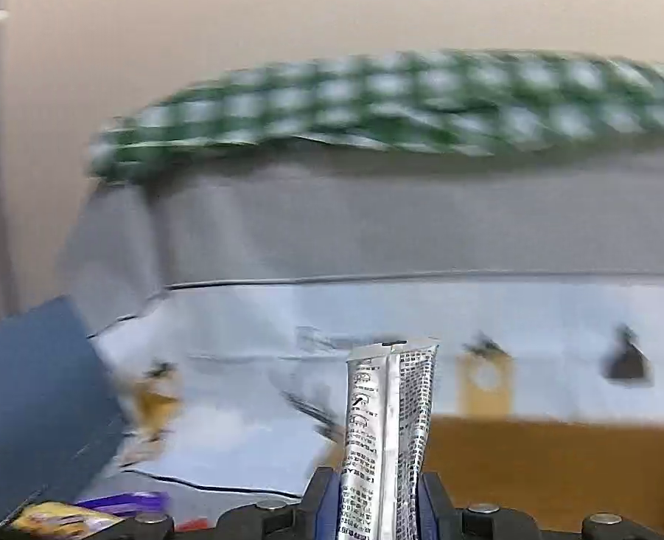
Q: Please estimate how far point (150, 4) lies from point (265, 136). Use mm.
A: 451
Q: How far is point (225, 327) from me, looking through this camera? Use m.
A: 0.670
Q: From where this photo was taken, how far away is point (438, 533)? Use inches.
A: 3.6
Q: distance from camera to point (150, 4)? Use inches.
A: 34.2
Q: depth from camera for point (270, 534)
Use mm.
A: 90
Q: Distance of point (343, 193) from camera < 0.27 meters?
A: no
